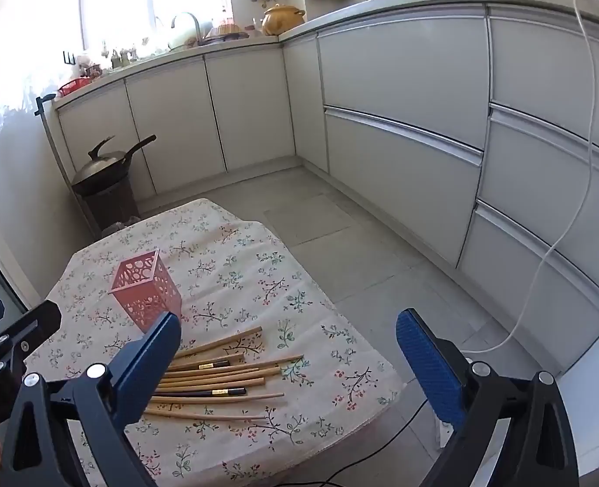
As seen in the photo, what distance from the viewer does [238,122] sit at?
4.154 ft

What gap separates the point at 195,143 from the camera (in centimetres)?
123.2

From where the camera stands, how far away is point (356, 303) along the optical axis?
2.334ft

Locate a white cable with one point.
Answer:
(564, 234)

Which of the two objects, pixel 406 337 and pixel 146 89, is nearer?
pixel 406 337

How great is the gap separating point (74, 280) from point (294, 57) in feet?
4.114

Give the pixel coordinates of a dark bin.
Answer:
(106, 178)

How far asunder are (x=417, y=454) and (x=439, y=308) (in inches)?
15.58

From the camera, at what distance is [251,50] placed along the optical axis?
1074 mm

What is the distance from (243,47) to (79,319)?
1314 millimetres

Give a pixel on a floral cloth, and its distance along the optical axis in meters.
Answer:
[241,265], 0.475 meters

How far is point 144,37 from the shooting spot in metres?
1.172

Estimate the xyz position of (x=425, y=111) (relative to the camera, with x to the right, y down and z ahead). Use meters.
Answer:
(0.316, -0.323, 0.555)

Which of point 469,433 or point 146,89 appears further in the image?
point 146,89

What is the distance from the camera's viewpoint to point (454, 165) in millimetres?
543

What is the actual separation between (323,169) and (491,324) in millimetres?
964

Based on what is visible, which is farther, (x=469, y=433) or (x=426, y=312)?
(x=426, y=312)

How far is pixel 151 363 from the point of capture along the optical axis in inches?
3.04

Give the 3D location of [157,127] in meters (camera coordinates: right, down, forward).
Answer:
(-0.696, -0.568, 1.098)

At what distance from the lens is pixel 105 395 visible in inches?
2.13

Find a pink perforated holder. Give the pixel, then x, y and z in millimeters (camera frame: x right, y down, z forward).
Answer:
(147, 290), at (-204, 64, 315)
